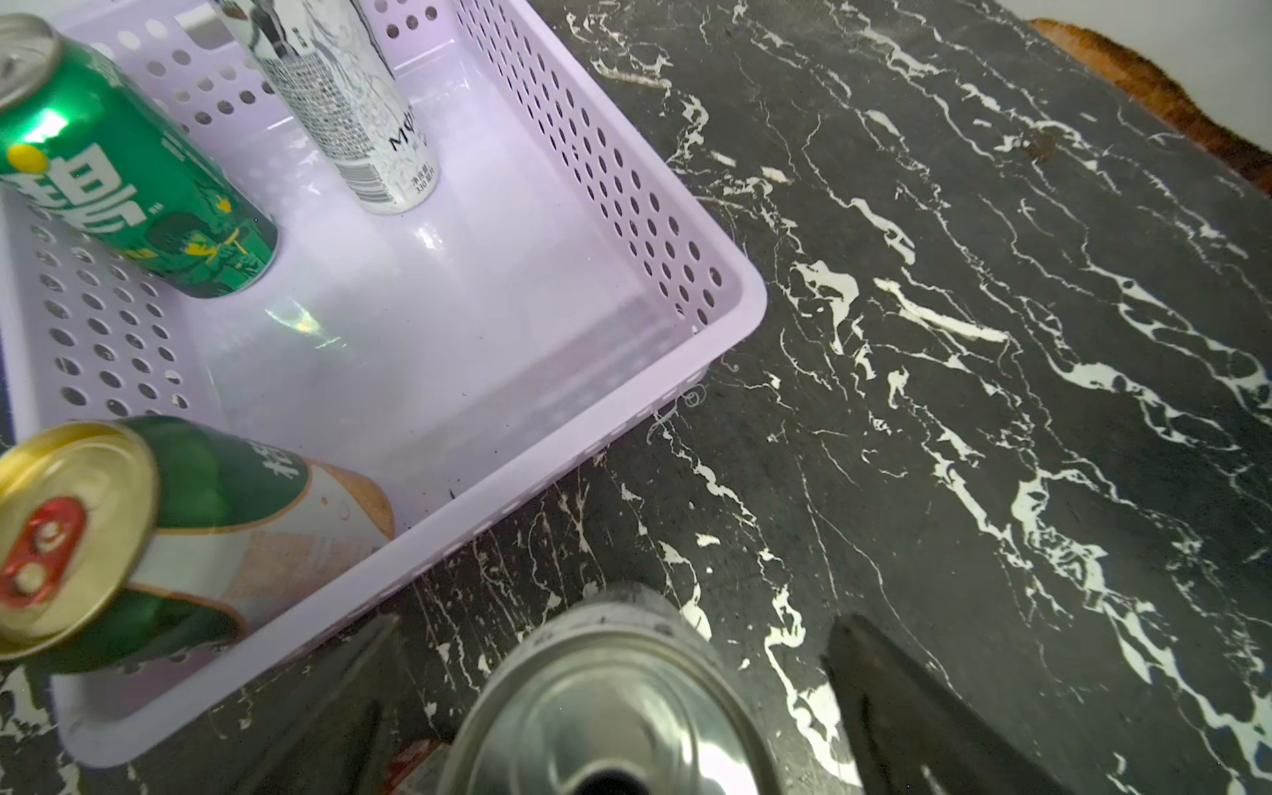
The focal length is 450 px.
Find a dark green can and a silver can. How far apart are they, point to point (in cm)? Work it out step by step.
Dark green can: pixel (183, 528), depth ≈ 11.5 cm
Silver can: pixel (311, 45), depth ≈ 19.1 cm
Difference across the image ≈ 17.4 cm
Depth difference = 19.1 - 11.5 = 7.6 cm
Total distance = √(difference across the image² + depth difference²) = √(17.4² + 7.6²) = 19.0 cm
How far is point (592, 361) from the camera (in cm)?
24.4
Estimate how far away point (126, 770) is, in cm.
19.0
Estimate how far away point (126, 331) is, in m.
0.213
